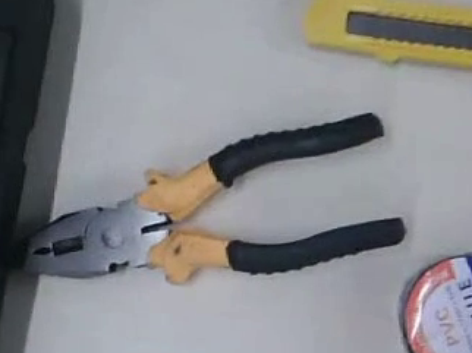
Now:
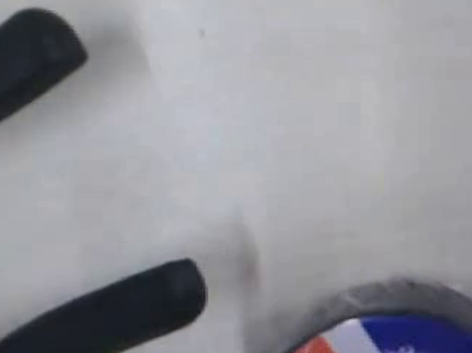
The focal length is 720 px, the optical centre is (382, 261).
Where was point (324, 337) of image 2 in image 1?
[450, 261]
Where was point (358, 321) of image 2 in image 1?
[465, 258]
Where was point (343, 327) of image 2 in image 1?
[459, 259]
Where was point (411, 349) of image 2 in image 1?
out of view
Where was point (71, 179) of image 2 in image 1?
[347, 181]
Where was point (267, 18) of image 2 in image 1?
[446, 137]
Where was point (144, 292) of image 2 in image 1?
[383, 226]
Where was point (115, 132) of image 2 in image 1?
[371, 166]
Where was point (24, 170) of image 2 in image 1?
[328, 173]
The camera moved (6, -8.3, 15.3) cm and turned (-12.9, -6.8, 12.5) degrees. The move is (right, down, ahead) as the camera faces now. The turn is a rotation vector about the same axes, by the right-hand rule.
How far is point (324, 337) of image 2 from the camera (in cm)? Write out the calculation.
In image 1: (450, 261)
Lens distortion: small
With the camera's turn undone = (450, 261) rotated by (12.9, 6.8, -12.5) degrees = (521, 70)
Parallax in y = 70 − 337 = -267 px
Pixels from centre = 70 − 261 = -191 px
Depth = (focal length × move down − pixels from centre × move ahead) / parallax = (720 × (-8.3) − (-191) × 15.3) / (-267) = (-5976 − (-2922.3)) / (-267) = -3053.7 / (-267) = 11.4 cm
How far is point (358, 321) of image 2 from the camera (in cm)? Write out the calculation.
In image 1: (465, 258)
Lens distortion: small
With the camera's turn undone = (465, 258) rotated by (12.9, 6.8, -12.5) degrees = (536, 63)
Parallax in y = 63 − 321 = -258 px
Pixels from centre = 63 − 261 = -198 px
Depth = (focal length × move down − pixels from centre × move ahead) / parallax = (720 × (-8.3) − (-198) × 15.3) / (-258) = (-5976 − (-3029.4)) / (-258) = -2946.6 / (-258) = 11.4 cm
